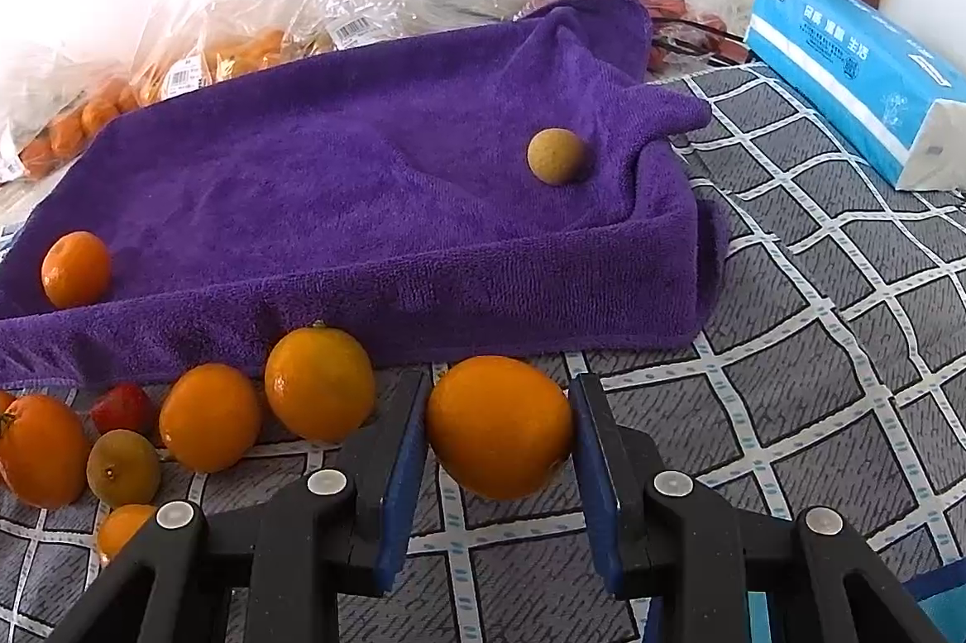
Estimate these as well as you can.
Q: If the camera were level and pointing due south, would the grey checked cloth near (929, 368) be toward the east or west?
A: west
Q: If you read the photo like a line of Hebrew text, does the blue tissue pack come before or after the middle?
A: before
Q: If you read the photo like a line of English text, does the blue tissue pack come before or after the middle?
A: after
